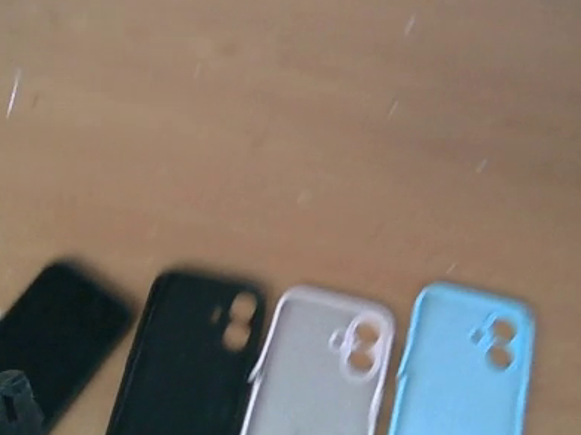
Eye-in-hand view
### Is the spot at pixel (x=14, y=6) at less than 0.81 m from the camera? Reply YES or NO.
YES

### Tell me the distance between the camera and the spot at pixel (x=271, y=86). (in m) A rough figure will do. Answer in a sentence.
The spot at pixel (x=271, y=86) sits 0.44 m from the camera.

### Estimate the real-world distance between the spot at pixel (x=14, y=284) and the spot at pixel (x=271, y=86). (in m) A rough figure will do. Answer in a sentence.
The vector from the spot at pixel (x=14, y=284) to the spot at pixel (x=271, y=86) has a length of 0.23 m.

